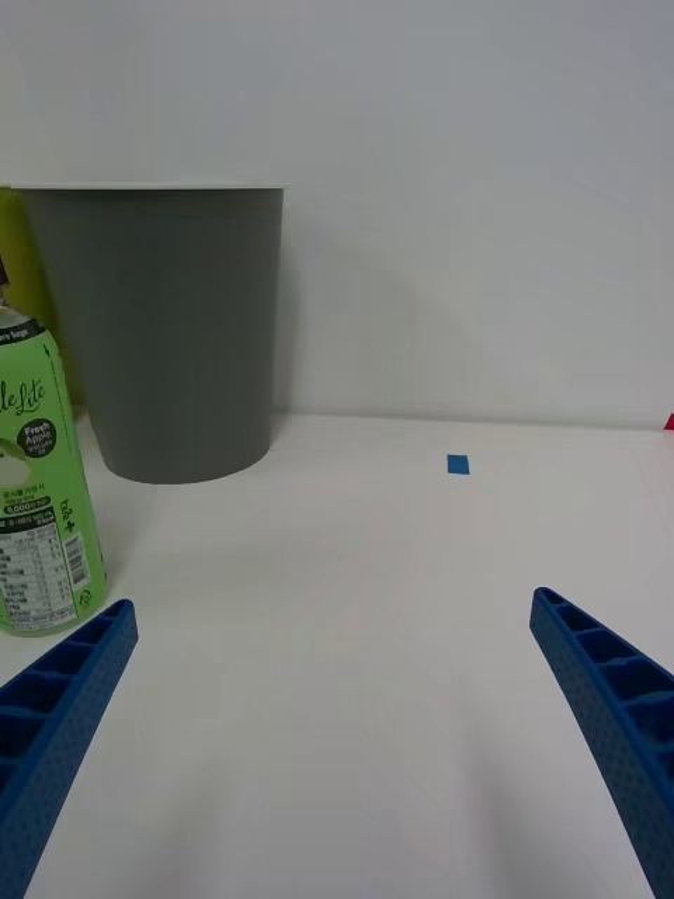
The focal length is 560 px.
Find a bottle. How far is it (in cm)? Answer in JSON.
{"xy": [40, 499], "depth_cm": 27.2}
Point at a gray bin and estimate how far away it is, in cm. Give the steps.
Location: (162, 332)
Edges: (63, 336), (274, 336)
Apparent span = 274 - 63 = 211 px
True span: about 16.5 cm
Depth = focal length * true span / apparent span = 560 * 16.5 / 211 = 43.8 cm
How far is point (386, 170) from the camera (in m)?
0.49
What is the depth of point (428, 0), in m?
0.44
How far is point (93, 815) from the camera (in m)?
0.22
